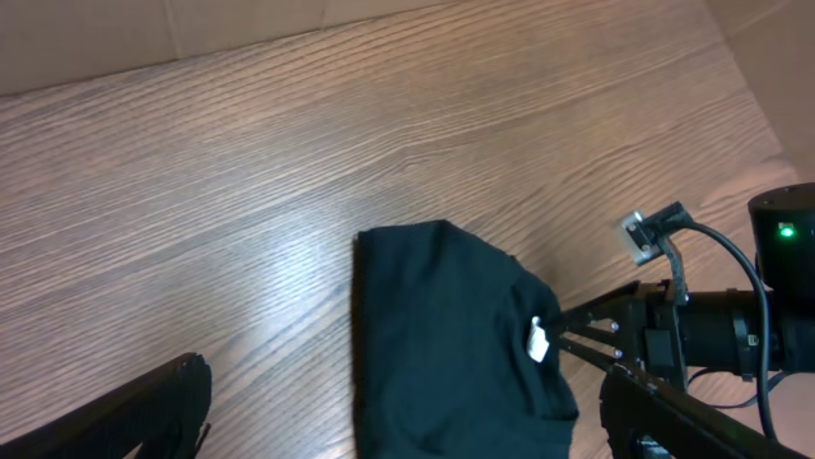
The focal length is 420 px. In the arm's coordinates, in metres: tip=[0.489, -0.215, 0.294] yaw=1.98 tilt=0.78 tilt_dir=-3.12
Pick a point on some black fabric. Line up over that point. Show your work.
Black fabric: at (460, 399)
Spot straight below the gripper: (289, 345)
Error right in the picture ≈ 0.151 m
Error up in the picture ≈ -0.046 m
Picture right, in the arm's axes = (cos(yaw), sin(yaw)) = (cos(1.98), sin(1.98)) = (-0.398, 0.917)
Picture up, in the arm's axes = (-sin(yaw), cos(yaw)) = (-0.917, -0.398)
Move = error right × picture right + error up × picture up = 0.151 × (-0.398, 0.917) + (-0.046) × (-0.917, -0.398) = (-0.018, 0.157) m
Goal = tip + move = (0.489, -0.215) + (-0.018, 0.157) = (0.471, -0.058) m
Length of the move = √((-0.018)² + 0.157²) = 0.158 m
Lined up to begin with (within 0.02 m)? 0.158 ≥ 0.02, so no
